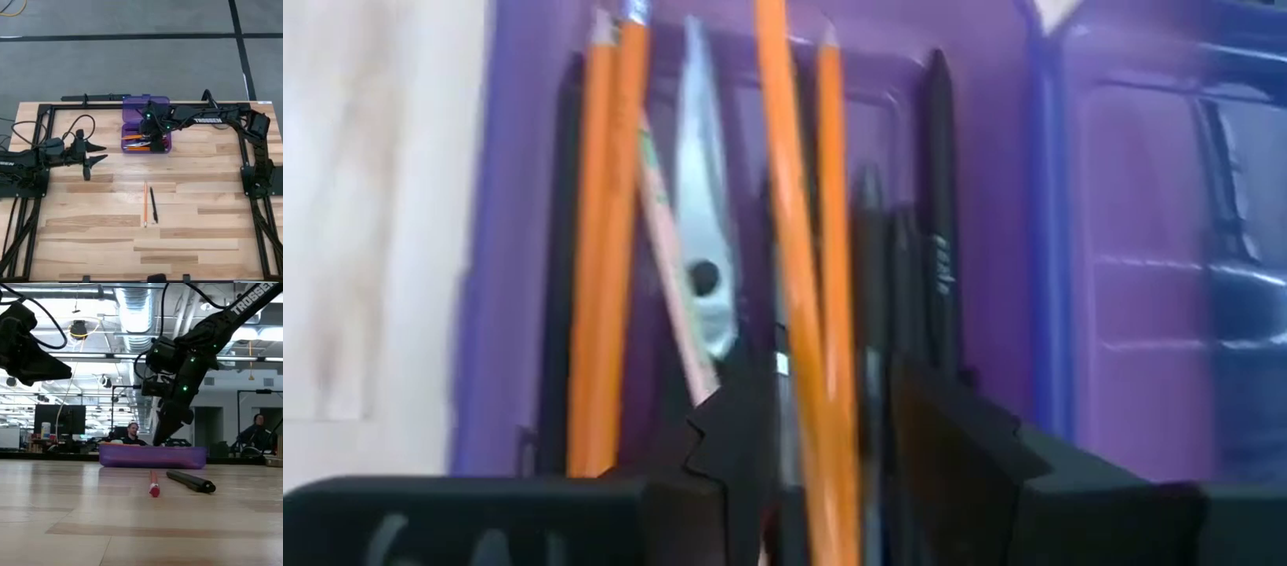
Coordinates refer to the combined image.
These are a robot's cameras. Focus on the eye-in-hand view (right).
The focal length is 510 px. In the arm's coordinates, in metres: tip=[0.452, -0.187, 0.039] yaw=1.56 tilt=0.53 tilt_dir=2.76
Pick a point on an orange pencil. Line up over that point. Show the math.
Orange pencil: at (793, 315)
Going straight down, the gripper lands at: (816, 369)
Offset right in the image ~ -0.006 m
Offset up in the image ~ 0.013 m
Image right, in the arm's axes = (cos(yaw), sin(yaw)) = (cos(1.56), sin(1.56)) = (0.011, 1.000)
Image up, in the arm's axes = (-sin(yaw), cos(yaw)) = (-1.000, 0.011)
Move = offset right * image right + offset up * image up = -0.006 * (0.011, 1.000) + 0.013 * (-1.000, 0.011) = (-0.013, -0.006) m
New position = tip + move = (0.452, -0.187) + (-0.013, -0.006) = (0.439, -0.193) m
Distance to move = sqrt((-0.013)**2 + (-0.006)**2) = 0.014 m
Lined up to begin with (within 0.02 m)? 0.014 < 0.02, so yes
